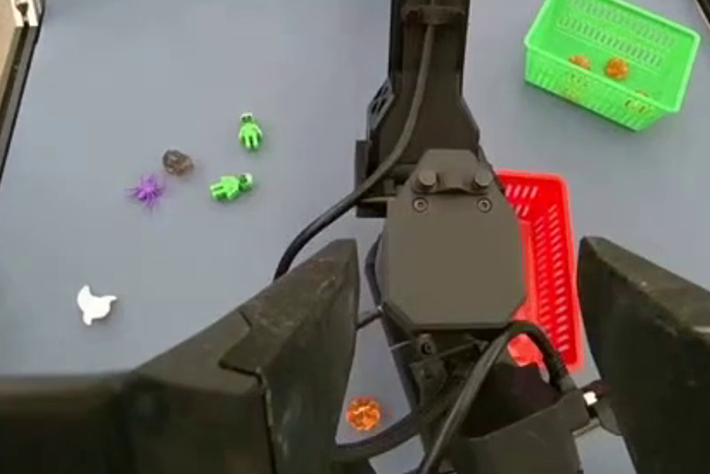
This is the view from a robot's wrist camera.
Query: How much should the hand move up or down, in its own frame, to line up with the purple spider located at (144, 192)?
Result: 118 mm down
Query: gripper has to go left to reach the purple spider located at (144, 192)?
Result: Yes
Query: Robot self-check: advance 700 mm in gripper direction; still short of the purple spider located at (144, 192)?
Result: No
